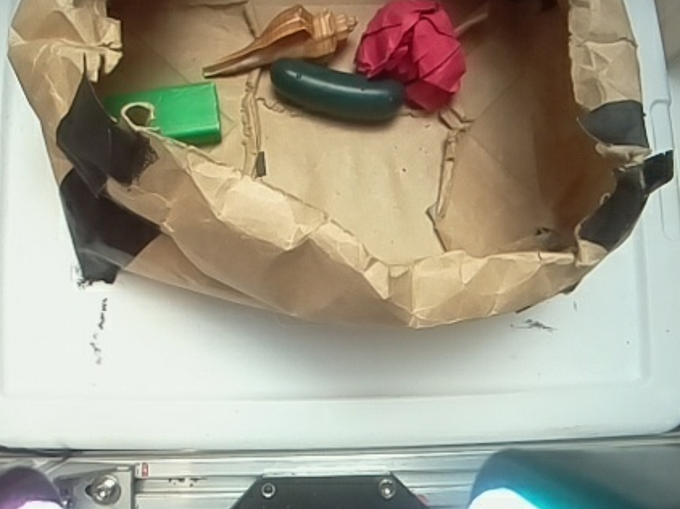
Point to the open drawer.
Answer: no open drawer visible
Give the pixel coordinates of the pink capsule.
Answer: not in frame
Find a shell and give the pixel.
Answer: (287,39)
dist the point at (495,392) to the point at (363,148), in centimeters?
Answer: 15.2
